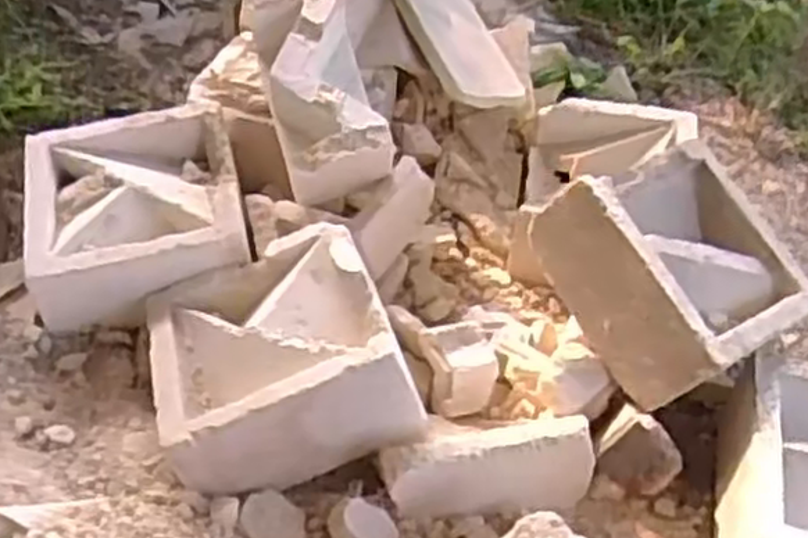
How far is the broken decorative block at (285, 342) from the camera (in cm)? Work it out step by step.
Edge pixels: (157, 433), (396, 336)
Physical size ≈ 23.0 cm
Size in pixels = √((396 - 157)² + (433 - 336)²) = 258 px
Focal length ≈ 1000 px
Depth = focal length × physical size / size in pixels = 1000 × 23.0 / 258 = 89.1 cm
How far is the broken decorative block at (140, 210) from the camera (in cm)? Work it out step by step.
Edge pixels: (136, 113), (136, 326)
Physical size ≈ 21.3 cm
Size in pixels = 326 - 113 = 213 px
Depth = focal length × physical size / size in pixels = 1000 × 21.3 / 213 = 100.0 cm
